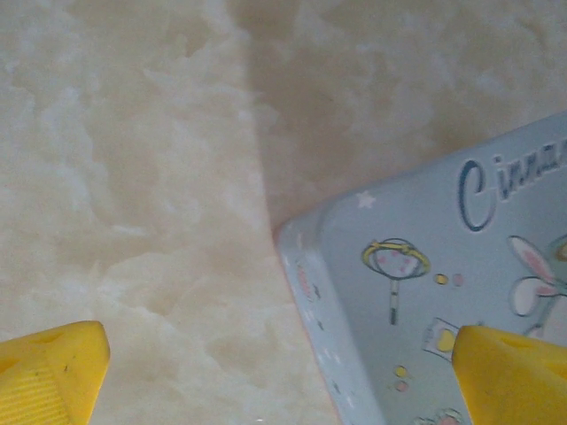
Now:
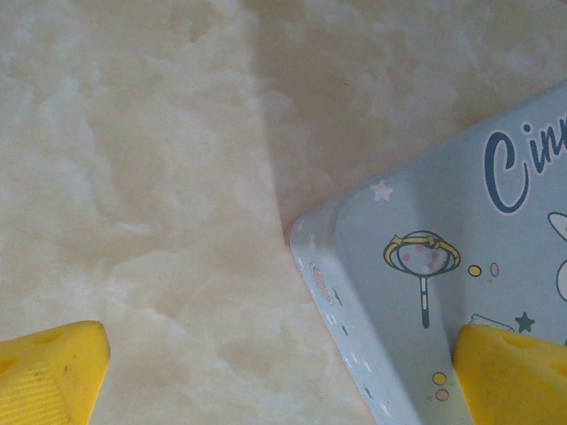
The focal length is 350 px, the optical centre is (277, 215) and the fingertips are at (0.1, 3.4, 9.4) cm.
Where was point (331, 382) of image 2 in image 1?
[313, 377]
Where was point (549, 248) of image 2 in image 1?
[507, 266]
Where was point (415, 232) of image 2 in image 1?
[392, 239]
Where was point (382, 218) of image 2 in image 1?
[364, 223]
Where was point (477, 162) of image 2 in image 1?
[451, 184]
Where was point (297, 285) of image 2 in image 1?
[281, 286]
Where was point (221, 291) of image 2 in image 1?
[210, 291]
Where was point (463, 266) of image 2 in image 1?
[431, 273]
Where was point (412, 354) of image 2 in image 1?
[379, 348]
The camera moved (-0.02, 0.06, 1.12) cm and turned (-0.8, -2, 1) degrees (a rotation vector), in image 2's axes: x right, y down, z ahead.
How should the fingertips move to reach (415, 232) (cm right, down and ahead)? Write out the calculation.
Same point in image 1: (392, 239)
Lens distortion: small
Without the rotation = (392, 239) rotated by (0.8, 2, -1) degrees = (406, 232)
Parallax in x = 406 − 415 = -9 px, too small to triangulate
Depth by eye ≈ 9.4 cm
Right of the camera = (x − centre x) × depth ÷ focal length = (415 − 277) × 9.4 ÷ 350 = 3.7 cm
Down from the camera = (y − centre y) × depth ÷ focal length = (232 − 215) × 9.4 ÷ 350 = 0.5 cm
Offset = (right, down, depth) − fingertips = (3.7, 0.5, 9.4) − (0.1, 3.4, 9.4) = (3.6, -2.9, 0.0) cm
Between the fingers? no
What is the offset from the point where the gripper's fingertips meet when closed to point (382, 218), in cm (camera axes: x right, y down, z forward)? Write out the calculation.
Same point in image 1: (364, 223)
Lens distortion: small
Without the rotation = (364, 223) rotated by (0.8, 2, -1) degrees = (377, 217)
Parallax in x = 377 − 382 = -5 px, too small to triangulate
Depth by eye ≈ 9.3 cm
Right of the camera = (x − centre x) × depth ÷ focal length = (382 − 277) × 9.3 ÷ 350 = 2.8 cm
Down from the camera = (y − centre y) × depth ÷ focal length = (218 − 215) × 9.3 ÷ 350 = 0.1 cm
Offset = (right, down, depth) − fingertips = (2.8, 0.1, 9.3) − (0.1, 3.4, 9.4) = (2.7, -3.3, -0.1) cm
Between the fingers? no
